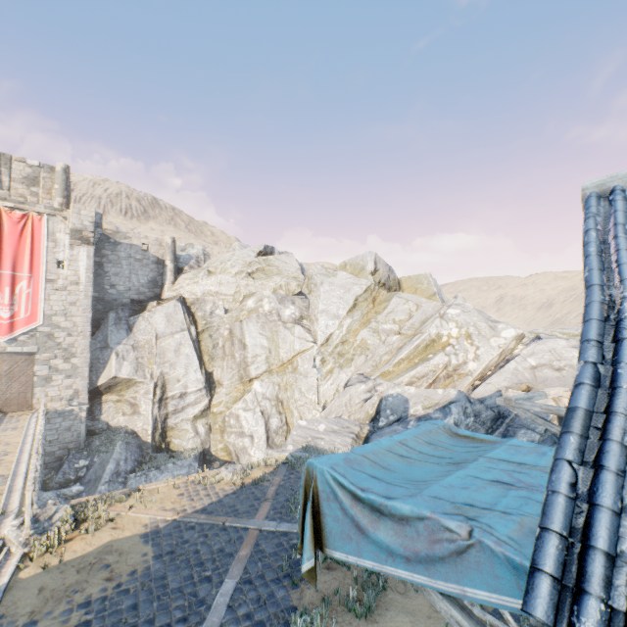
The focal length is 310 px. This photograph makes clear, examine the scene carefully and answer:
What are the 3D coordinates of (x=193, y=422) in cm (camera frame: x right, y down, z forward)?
(-924, 841, 2414)

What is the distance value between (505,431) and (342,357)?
37.7 feet

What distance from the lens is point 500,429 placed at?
1390cm

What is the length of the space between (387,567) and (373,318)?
21564 mm

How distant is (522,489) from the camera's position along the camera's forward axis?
11.3 feet

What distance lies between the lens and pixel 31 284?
2148 cm

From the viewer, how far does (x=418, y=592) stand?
594 cm

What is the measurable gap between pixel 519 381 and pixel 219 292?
2434 centimetres

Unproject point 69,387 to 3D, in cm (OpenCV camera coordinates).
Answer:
(-1754, 531, 2250)

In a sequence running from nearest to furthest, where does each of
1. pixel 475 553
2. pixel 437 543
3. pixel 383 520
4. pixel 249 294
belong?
pixel 475 553
pixel 437 543
pixel 383 520
pixel 249 294

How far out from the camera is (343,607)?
5613 mm

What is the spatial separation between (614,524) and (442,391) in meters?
14.5

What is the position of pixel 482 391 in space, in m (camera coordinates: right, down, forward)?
(8.29, 3.82, 15.38)

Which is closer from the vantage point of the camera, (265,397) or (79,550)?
(79,550)

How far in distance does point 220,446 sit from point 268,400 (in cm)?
512

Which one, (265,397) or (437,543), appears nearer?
(437,543)

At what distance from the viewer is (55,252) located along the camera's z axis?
886 inches

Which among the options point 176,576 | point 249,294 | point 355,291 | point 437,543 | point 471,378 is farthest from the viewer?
point 249,294

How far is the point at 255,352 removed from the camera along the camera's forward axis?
2469 centimetres

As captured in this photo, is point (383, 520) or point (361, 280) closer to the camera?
point (383, 520)

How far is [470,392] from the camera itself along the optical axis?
15773 mm

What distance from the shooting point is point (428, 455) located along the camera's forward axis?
190 inches

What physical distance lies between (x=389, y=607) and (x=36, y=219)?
94.6 feet
